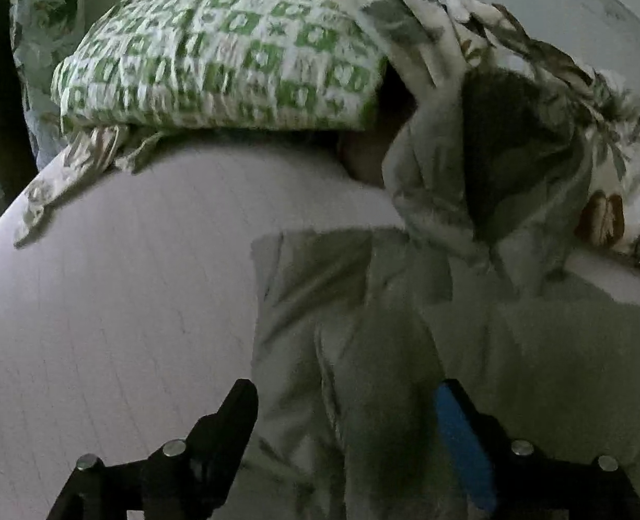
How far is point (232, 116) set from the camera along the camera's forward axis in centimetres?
36.9

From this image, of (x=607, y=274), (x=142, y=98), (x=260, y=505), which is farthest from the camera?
(x=607, y=274)

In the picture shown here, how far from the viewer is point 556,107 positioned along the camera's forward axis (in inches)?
11.51

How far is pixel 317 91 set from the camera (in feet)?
1.063

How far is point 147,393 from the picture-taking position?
7.74 inches

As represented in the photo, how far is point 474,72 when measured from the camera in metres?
0.265

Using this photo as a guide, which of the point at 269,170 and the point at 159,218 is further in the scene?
the point at 269,170

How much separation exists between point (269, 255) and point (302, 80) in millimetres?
213

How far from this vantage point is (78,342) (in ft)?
0.697

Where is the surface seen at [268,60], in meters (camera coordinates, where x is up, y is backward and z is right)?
(0.224, -0.306, -0.060)

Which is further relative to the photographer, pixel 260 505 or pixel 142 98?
pixel 142 98

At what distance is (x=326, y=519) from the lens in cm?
13.0

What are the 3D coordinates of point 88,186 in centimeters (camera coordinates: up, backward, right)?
(11.2, -35.3, -32.2)

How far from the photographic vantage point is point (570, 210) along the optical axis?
1.027 feet

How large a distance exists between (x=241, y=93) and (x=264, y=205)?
0.459 feet

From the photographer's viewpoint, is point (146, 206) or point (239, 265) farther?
point (146, 206)

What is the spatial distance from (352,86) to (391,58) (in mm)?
74

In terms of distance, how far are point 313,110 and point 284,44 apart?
88mm

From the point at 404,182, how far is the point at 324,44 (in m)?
0.182

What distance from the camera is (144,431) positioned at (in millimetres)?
176

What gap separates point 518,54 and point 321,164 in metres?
0.416

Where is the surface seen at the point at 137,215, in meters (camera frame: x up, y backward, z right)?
(0.057, -0.325, -0.211)

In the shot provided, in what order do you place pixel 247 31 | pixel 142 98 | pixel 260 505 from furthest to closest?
pixel 142 98 → pixel 247 31 → pixel 260 505
